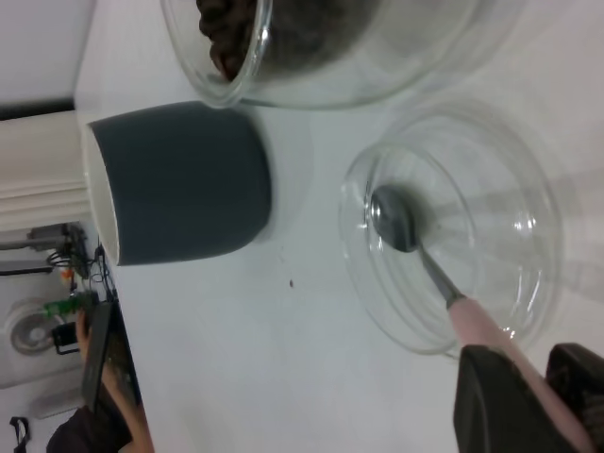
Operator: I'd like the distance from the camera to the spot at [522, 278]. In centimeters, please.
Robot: 18.3cm.
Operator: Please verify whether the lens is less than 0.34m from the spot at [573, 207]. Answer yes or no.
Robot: Yes.
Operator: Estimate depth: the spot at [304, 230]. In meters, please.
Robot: 0.309m.
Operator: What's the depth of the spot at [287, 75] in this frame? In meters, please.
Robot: 0.167m.
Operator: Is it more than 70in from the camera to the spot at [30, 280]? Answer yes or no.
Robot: Yes.
